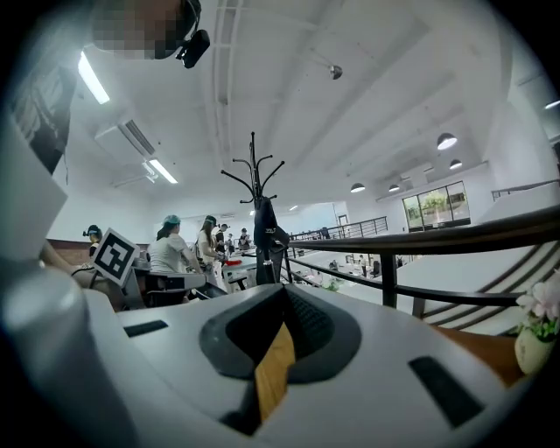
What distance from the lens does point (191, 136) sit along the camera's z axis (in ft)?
7.342

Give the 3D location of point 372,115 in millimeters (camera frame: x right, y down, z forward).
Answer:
(2189, -2608, 2369)

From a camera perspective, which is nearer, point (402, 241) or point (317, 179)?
point (402, 241)

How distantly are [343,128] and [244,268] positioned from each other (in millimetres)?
3988

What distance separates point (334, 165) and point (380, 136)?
186.5 centimetres

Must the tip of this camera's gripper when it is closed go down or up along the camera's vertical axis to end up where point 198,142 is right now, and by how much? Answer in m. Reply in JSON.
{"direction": "up", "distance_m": 1.872}

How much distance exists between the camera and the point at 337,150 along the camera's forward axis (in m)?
3.825

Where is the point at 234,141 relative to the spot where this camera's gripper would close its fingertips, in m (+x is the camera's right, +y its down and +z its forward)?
(-1.215, -2.014, 2.763)

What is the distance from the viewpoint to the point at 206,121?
2038 mm

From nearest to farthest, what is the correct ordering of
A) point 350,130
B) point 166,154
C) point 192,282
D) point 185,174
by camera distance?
point 192,282 < point 166,154 < point 350,130 < point 185,174

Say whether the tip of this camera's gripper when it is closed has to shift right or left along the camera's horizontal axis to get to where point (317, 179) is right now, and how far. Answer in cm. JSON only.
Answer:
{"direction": "right", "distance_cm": 126.0}

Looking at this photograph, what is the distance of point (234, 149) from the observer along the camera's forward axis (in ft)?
10.323

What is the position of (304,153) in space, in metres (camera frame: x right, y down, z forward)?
(0.650, -2.130, 3.908)

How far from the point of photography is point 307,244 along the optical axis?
1081 millimetres

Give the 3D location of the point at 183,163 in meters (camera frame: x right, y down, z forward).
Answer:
(-2.732, -1.568, 2.931)

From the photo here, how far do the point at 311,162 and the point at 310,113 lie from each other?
193.9 cm

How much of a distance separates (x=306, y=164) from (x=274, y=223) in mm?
4360

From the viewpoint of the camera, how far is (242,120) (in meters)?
2.341

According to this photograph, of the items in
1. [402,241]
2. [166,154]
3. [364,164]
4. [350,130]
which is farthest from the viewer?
[364,164]

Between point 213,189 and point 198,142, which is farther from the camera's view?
point 213,189

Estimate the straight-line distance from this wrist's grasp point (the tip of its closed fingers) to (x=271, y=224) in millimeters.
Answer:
591

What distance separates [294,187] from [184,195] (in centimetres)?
379.1

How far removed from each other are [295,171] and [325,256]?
10.468 feet

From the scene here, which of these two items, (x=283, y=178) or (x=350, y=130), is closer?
(x=350, y=130)

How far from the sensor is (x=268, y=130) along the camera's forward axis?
9.283ft

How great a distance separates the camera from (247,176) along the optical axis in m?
4.313

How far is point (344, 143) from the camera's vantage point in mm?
3471
